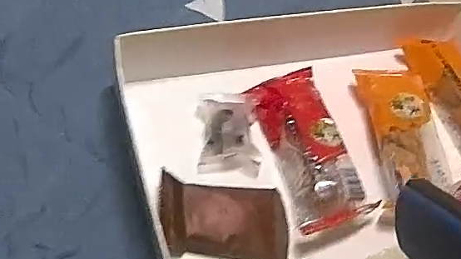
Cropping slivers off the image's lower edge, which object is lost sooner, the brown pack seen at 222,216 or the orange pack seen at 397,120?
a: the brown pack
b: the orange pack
a

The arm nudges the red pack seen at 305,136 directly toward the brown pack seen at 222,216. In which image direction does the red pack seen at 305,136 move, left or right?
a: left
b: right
a

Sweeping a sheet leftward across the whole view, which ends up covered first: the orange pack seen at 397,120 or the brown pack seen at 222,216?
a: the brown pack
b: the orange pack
b

